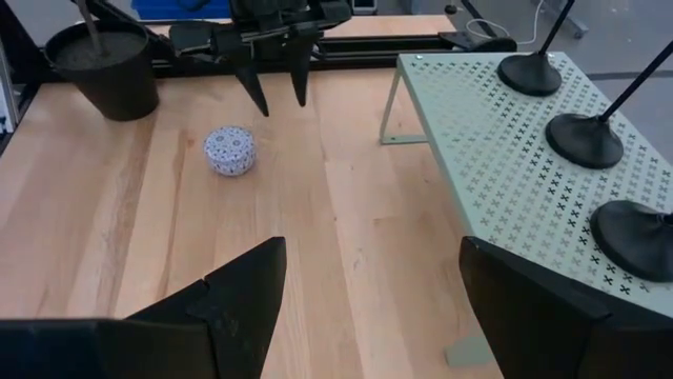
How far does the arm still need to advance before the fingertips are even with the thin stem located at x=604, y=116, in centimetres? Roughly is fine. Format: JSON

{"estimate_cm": 21}

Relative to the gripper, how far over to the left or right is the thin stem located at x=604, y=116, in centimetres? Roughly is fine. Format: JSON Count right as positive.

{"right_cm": 22}

